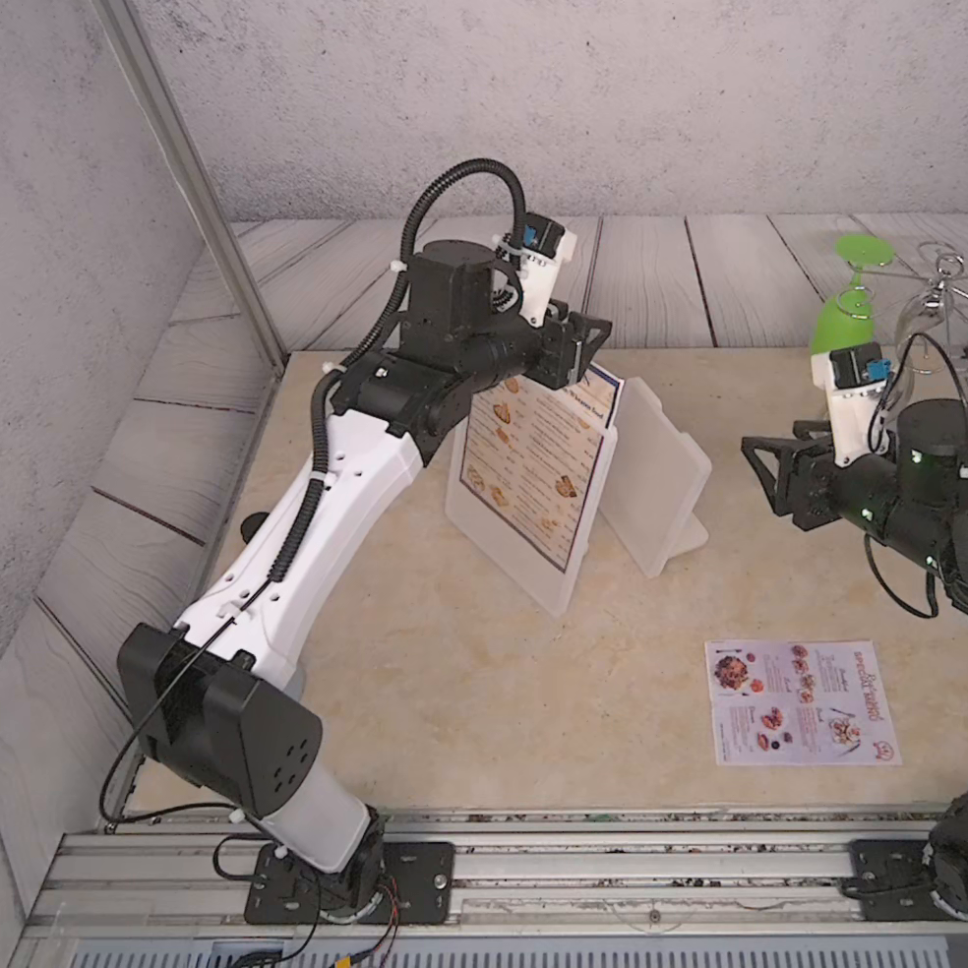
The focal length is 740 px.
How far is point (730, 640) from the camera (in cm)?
91.7
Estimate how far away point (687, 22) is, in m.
0.88
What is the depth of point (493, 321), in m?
0.64
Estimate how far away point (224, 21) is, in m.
0.88
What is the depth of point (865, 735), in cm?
84.5
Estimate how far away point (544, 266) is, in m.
0.65
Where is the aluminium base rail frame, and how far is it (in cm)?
(541, 873), 76.2 cm
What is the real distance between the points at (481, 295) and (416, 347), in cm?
6.4
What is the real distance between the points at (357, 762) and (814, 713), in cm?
52.2
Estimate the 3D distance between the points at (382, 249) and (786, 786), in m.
0.90
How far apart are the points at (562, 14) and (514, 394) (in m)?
0.45
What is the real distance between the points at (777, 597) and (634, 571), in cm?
18.7
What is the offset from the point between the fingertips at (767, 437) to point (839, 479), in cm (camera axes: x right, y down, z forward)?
3.2, 2.9, -10.0
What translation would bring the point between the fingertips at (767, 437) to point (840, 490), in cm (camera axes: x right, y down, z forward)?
3.2, 3.7, -10.0
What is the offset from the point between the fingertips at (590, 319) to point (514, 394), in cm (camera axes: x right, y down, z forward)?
-8.7, 7.5, 9.2
